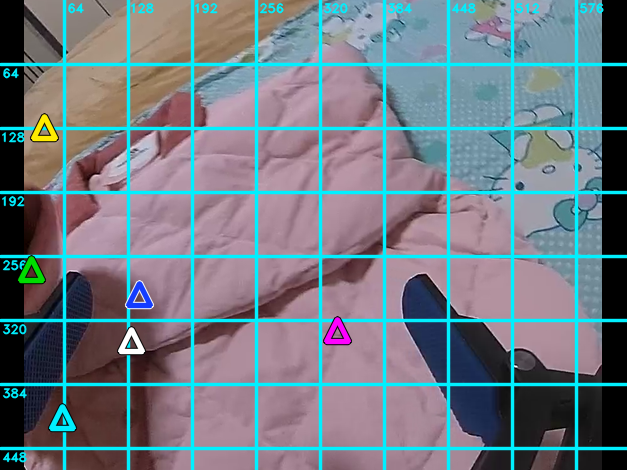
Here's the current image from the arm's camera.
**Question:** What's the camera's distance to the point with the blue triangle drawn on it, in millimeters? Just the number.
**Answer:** 256

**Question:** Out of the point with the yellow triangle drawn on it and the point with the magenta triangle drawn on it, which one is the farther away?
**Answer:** point with the yellow triangle drawn on it

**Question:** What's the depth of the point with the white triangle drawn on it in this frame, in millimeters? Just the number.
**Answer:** 247

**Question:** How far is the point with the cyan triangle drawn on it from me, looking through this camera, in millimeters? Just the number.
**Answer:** 252

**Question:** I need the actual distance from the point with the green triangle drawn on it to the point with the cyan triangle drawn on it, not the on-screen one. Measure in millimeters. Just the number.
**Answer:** 163

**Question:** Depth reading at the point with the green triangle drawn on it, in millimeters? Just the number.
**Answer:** 182

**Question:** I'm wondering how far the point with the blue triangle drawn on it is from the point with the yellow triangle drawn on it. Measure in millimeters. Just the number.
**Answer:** 842

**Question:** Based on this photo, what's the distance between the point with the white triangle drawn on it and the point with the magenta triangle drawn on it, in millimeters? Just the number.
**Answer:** 147

